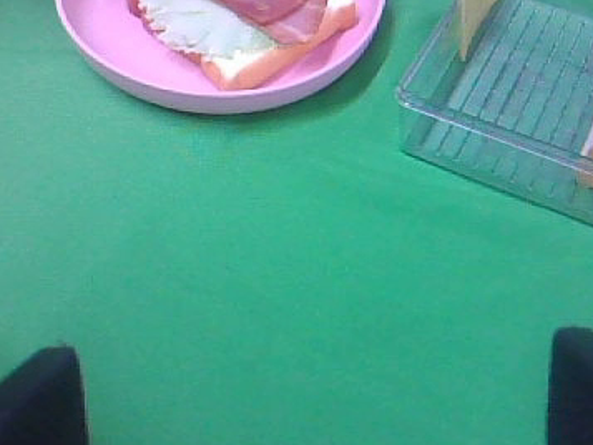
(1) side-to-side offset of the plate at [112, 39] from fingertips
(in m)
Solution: Something like 0.112 meters left.
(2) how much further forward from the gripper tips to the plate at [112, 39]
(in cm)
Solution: The plate at [112, 39]: 41.4 centimeters.
